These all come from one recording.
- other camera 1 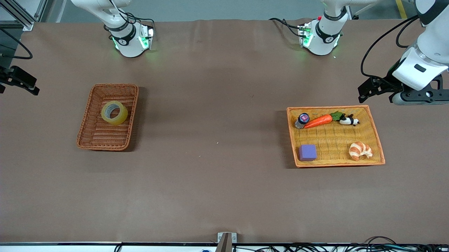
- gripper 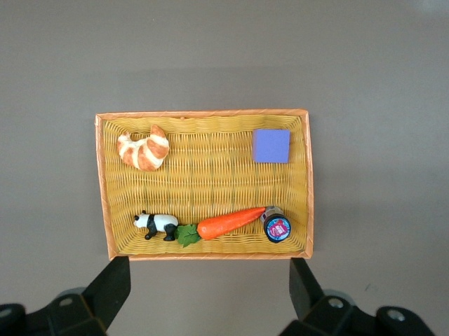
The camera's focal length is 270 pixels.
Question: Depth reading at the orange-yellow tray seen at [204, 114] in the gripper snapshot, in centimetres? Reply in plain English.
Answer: 49.6 cm from the camera.

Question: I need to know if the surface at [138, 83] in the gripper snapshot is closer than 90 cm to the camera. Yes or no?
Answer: Yes.

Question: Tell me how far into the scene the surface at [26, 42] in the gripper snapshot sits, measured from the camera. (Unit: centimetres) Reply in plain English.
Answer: It's about 54.6 cm away.

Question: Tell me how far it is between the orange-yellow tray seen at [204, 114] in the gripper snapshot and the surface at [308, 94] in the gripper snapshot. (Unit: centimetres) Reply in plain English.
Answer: approx 22.2 cm

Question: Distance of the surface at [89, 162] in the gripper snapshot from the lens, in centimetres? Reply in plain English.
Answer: It's roughly 56.8 cm from the lens.

